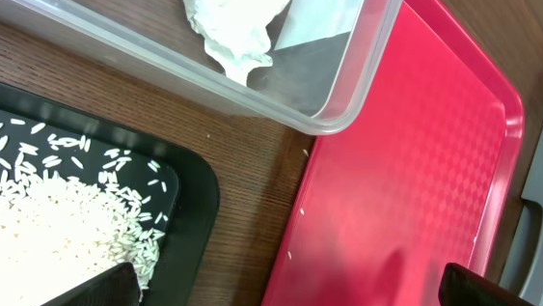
[INFO] the black tray seen at [191, 221] ahead of fingertips along the gripper's axis: 7 cm
[INFO] the red tray seen at [397, 212] forward offset from the gripper tips along the gripper's pointing direction: 17 cm
[INFO] the black tray seen at [191, 221] lateral side vs the fingertips: left
[INFO] the red tray seen at [397, 212] offset left or right of the fingertips: 10 cm to the right
